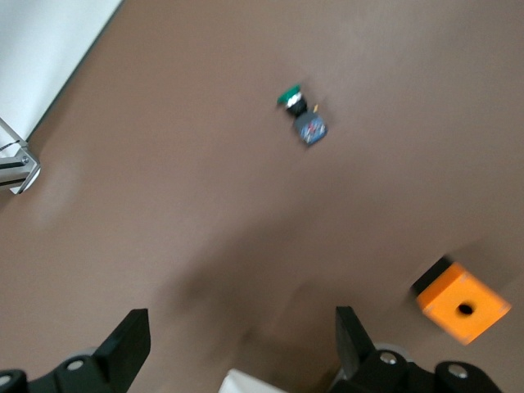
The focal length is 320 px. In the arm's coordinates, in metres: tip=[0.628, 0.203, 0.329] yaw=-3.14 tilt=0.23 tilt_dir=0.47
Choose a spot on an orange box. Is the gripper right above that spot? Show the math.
Orange box: pixel (459, 303)
Spot straight below the gripper: (298, 190)
Error right in the image ≈ 0.223 m
Error up in the image ≈ -0.138 m
Image right, in the arm's axes = (cos(yaw), sin(yaw)) = (cos(-3.14), sin(-3.14)) = (-1.000, -0.002)
Image up, in the arm's axes = (-sin(yaw), cos(yaw)) = (0.002, -1.000)
Move = error right * image right + error up * image up = 0.223 * (-1.000, -0.002) + (-0.138) * (0.002, -1.000) = (-0.223, 0.138) m
New position = tip + move = (0.628, 0.203) + (-0.223, 0.138) = (0.405, 0.341) m
Length of the move = sqrt((-0.223)^2 + 0.138^2) = 0.262 m
Lined up (within 0.02 m)? 0.262 >= 0.02, so no
